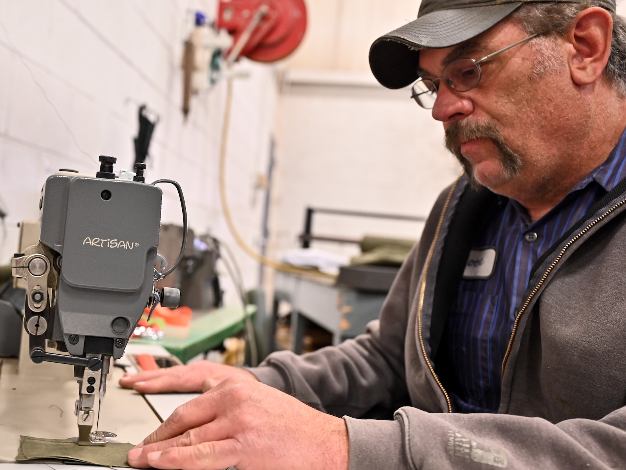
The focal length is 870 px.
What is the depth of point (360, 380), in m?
1.145
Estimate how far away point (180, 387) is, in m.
1.028
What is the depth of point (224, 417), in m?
0.806
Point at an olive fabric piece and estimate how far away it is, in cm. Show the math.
Pixel: (73, 451)
Edges: (18, 450), (126, 456)
Span in the image = sqrt((126 - 18)^2 + (456 - 450)^2) = 108 px
Actual span: about 10.2 cm
Distance = focal length * actual span / span in the image = 870 * 10.2 / 108 = 82.2 cm
